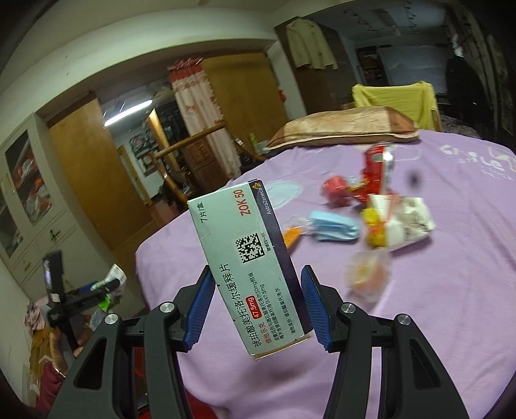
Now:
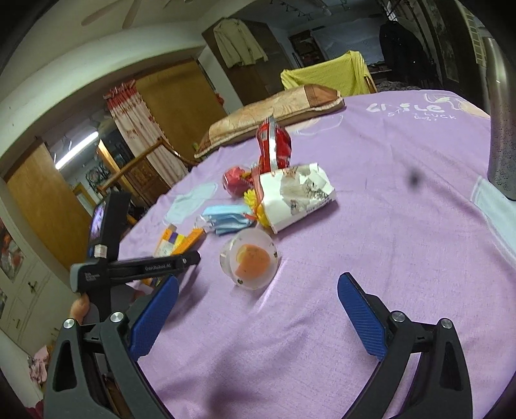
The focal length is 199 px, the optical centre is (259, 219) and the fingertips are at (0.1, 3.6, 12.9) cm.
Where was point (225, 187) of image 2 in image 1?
[321, 193]
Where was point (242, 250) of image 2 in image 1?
[372, 266]
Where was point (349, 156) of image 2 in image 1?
[433, 194]
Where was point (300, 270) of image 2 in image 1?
[406, 291]
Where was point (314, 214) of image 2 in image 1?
[416, 243]
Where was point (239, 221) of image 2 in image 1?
[345, 232]
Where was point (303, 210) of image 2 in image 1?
[412, 239]
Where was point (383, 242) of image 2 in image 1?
[463, 279]
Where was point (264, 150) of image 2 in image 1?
[376, 172]
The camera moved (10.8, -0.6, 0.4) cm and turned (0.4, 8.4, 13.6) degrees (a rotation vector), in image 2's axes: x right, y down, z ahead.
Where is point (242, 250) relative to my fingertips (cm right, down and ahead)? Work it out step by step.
In image 1: (372, 266)
Lens distortion: too large to triangulate
Depth ≈ 18.0 cm
Right of the camera = (x - centre x) · depth / focal length = (242 - 259) · 18.0 / 199 = -1.5 cm
Down from the camera = (y - centre y) · depth / focal length = (250 - 219) · 18.0 / 199 = 2.8 cm
From the fingertips = (right, down, depth) - fingertips = (-1.5, 2.8, 18.0) - (0.1, 3.6, 12.9) = (-1.6, -0.8, 5.1) cm
Between the fingers? no
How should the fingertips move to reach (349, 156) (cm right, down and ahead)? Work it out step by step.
In image 1: (433, 194)
Lens distortion: too large to triangulate
Depth ≈ 29.2 cm
Right of the camera ≈ 14.7 cm
Down from the camera ≈ -10.5 cm
From the fingertips = (right, down, depth) - fingertips = (14.7, -10.5, 29.2) - (0.1, 3.6, 12.9) = (14.6, -14.1, 16.3) cm
Between the fingers? no
